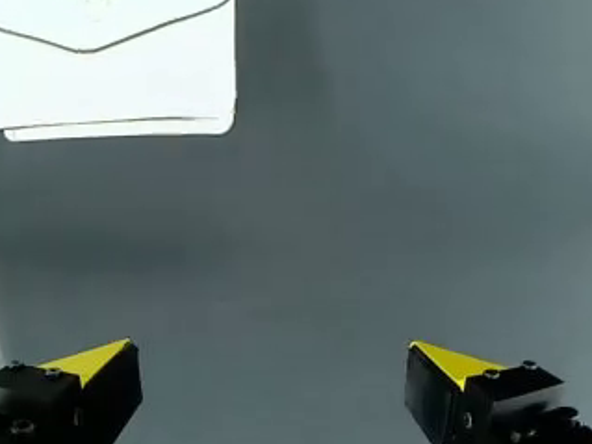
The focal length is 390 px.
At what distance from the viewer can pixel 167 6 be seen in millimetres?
225

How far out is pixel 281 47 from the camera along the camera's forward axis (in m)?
0.307

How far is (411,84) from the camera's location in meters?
0.329

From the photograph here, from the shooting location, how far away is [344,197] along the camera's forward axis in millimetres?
326

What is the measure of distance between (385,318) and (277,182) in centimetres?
15.4

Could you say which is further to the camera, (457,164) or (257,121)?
(457,164)

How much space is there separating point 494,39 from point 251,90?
26.2 centimetres

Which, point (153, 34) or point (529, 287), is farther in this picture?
point (529, 287)

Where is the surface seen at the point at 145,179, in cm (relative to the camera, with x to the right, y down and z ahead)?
(-12.0, -3.4, 29.7)

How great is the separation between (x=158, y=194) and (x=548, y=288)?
0.417m

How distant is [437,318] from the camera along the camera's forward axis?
0.351 m

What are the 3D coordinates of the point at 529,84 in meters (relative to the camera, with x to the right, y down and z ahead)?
(0.256, -0.146, 0.353)

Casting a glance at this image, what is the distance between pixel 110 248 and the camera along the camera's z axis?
0.296 meters

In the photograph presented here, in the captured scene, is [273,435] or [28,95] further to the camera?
[273,435]

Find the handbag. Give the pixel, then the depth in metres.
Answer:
(106, 49), 0.221 metres

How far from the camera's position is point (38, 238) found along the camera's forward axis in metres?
0.284

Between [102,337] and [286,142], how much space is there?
0.229 meters

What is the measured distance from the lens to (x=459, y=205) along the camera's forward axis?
0.346 m
